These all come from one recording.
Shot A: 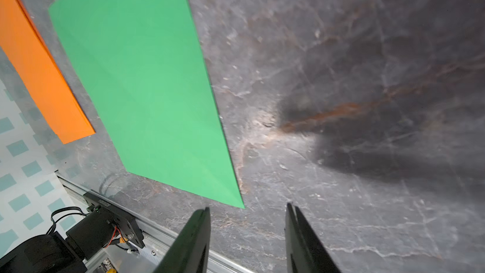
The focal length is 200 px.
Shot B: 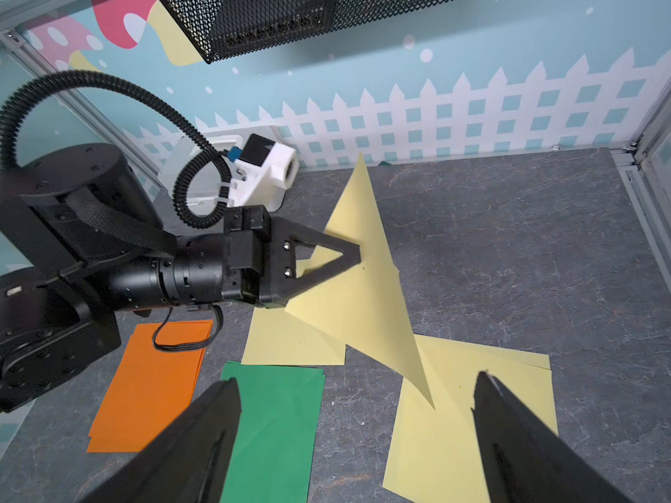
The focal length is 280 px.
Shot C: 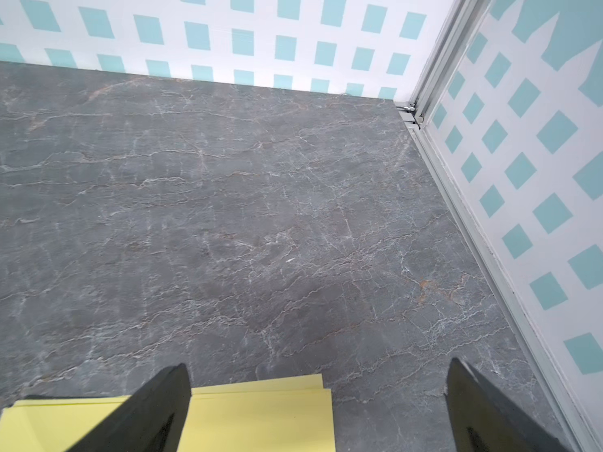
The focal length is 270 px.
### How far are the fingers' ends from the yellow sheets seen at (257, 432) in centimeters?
11.1

